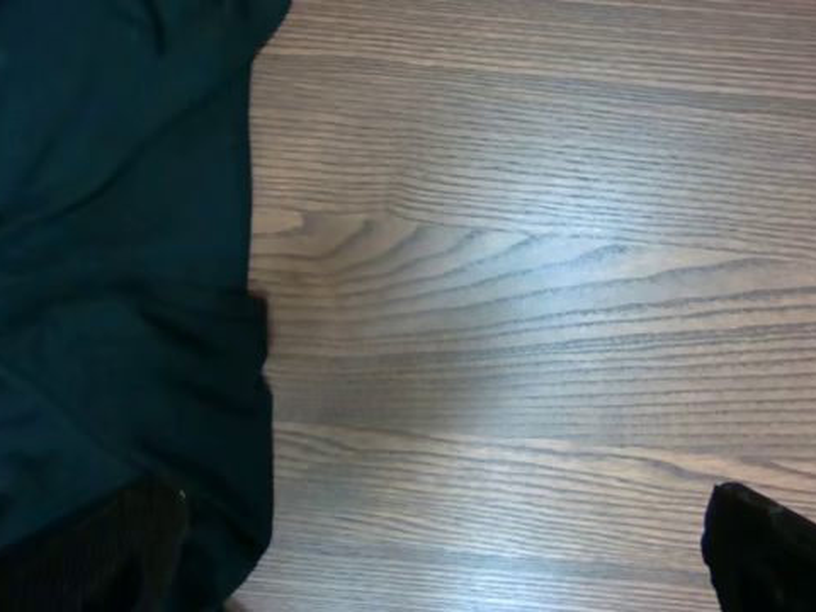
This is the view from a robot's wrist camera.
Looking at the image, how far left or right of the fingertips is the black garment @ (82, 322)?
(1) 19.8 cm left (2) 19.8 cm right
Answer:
(1)
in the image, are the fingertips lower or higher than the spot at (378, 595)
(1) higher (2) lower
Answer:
(1)
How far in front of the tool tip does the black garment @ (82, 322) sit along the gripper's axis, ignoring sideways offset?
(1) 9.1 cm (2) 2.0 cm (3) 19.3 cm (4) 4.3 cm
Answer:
(3)
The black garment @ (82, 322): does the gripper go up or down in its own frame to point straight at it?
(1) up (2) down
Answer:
(2)
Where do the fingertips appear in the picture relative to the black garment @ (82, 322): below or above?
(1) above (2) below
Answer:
(2)
